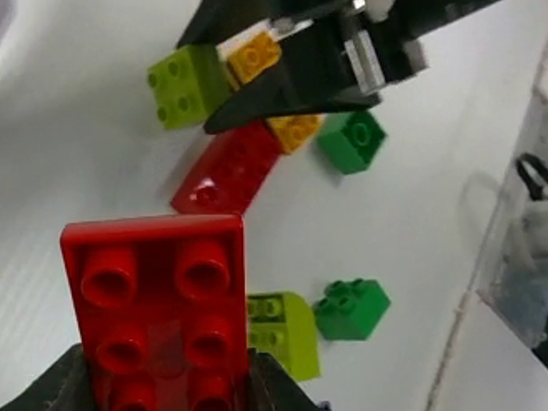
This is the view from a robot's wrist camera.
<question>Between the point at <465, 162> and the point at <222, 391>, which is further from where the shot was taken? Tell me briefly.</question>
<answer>The point at <465, 162> is the farther one.</answer>
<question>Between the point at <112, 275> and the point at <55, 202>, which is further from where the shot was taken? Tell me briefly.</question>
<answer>The point at <55, 202> is the farther one.</answer>
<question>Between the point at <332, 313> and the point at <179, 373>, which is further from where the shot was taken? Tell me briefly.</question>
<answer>The point at <332, 313> is the farther one.</answer>
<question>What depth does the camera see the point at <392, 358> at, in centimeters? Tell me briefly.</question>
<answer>About 42.2 cm.</answer>
